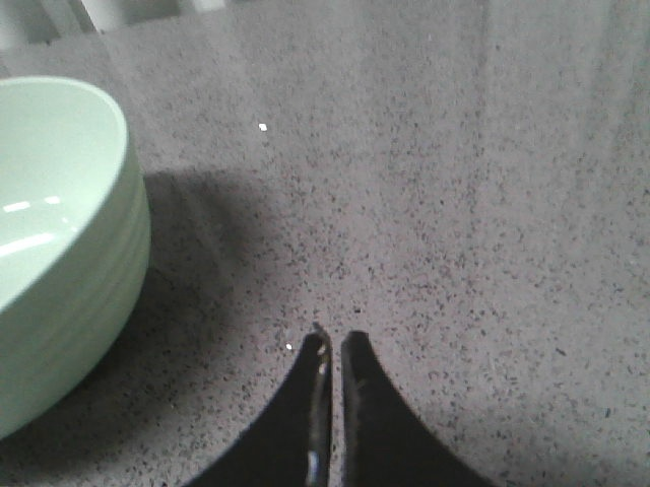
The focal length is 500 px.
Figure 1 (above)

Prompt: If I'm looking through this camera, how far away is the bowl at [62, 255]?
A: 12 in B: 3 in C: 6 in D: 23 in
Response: C

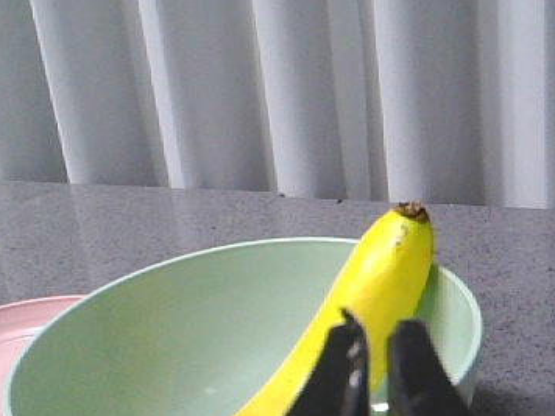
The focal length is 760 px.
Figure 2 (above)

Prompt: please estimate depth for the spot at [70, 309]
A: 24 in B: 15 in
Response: B

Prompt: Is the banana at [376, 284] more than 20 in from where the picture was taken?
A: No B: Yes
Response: A

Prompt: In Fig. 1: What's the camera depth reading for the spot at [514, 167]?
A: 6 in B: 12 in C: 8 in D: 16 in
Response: B

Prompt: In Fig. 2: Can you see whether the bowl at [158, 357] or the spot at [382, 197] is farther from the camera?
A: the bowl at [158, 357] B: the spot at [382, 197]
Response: B

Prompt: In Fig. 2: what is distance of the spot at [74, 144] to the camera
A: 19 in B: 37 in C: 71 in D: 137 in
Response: B

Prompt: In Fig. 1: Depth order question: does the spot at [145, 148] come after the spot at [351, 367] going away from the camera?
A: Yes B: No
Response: A

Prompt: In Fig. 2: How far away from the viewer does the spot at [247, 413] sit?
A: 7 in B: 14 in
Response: B

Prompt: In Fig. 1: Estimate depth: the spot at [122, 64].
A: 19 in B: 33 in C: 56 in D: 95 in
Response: A

